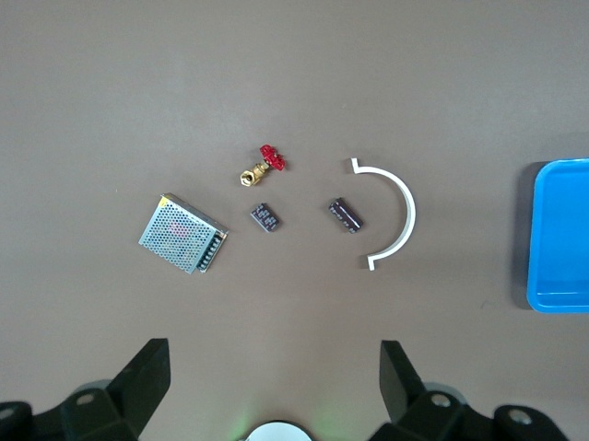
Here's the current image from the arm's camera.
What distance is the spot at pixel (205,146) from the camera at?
63.4 cm
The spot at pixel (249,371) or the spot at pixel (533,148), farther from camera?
the spot at pixel (249,371)
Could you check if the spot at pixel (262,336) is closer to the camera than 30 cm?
no
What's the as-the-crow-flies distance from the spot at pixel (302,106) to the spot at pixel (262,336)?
43.5 cm
